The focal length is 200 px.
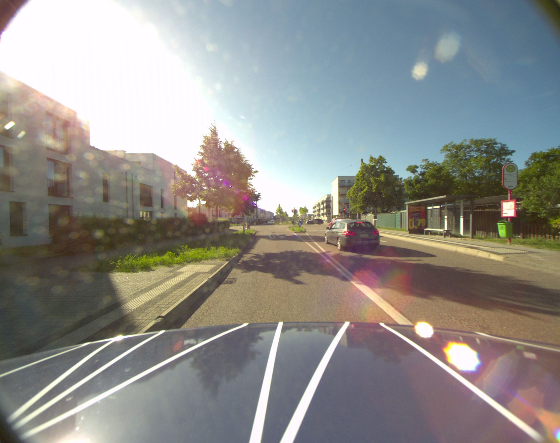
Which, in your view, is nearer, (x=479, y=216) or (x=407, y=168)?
(x=479, y=216)

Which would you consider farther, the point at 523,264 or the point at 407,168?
the point at 407,168

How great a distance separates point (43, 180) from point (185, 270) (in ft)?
43.2

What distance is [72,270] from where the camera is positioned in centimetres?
618

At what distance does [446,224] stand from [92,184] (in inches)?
990

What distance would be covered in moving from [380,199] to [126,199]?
31988 mm

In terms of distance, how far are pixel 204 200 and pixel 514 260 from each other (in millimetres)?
13800

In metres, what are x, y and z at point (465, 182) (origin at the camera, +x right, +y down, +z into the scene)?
(27.40, -6.20, 29.24)

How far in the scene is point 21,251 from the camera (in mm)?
9048

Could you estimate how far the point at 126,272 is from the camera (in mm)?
5620

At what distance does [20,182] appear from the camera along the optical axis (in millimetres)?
10752

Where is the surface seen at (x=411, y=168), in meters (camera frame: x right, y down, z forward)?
(21.33, -9.01, 32.24)

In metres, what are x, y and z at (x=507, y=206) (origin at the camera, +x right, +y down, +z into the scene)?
(10.01, -0.76, 8.70)

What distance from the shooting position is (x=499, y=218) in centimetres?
1068

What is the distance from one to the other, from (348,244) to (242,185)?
6.61 m

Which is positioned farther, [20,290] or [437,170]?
[437,170]

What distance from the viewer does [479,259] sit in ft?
23.8

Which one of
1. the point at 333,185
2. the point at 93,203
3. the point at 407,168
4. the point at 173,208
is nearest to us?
the point at 93,203

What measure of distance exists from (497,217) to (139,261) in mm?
17333

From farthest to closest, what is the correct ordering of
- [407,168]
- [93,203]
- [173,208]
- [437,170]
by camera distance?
[407,168] → [437,170] → [173,208] → [93,203]

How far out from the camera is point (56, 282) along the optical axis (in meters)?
4.94

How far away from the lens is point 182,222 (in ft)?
53.0

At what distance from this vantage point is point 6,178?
1035 centimetres
